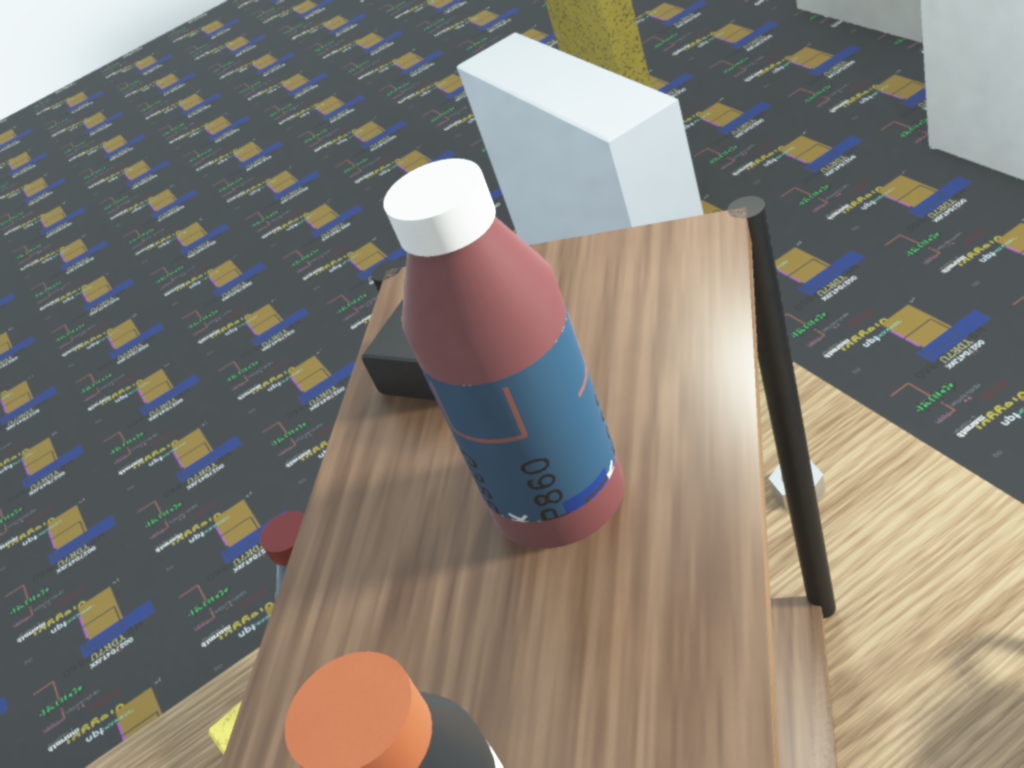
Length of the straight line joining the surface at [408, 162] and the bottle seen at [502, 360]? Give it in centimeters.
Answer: 284.3 centimeters
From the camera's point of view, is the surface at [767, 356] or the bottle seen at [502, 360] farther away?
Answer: the surface at [767, 356]
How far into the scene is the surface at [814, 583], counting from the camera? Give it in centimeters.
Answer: 66.8 centimeters
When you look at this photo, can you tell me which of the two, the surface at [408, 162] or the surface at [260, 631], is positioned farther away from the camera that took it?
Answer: the surface at [408, 162]
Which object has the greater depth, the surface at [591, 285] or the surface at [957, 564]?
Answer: the surface at [957, 564]
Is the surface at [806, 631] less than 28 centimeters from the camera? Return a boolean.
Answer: false
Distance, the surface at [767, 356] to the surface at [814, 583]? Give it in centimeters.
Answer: 19.1 centimeters
